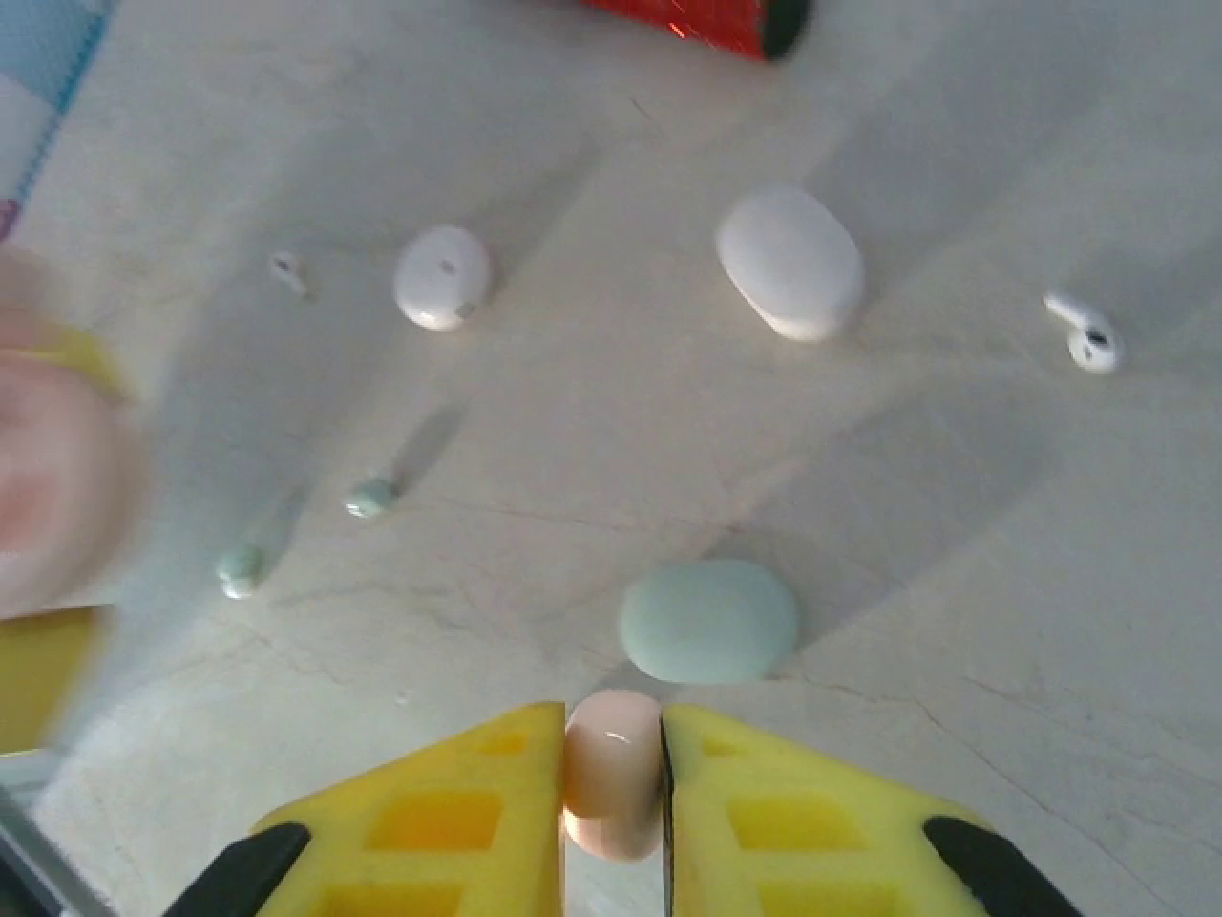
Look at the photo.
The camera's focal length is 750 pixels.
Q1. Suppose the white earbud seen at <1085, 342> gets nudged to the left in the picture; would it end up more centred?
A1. yes

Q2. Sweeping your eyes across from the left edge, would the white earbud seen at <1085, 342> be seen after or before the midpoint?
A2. after

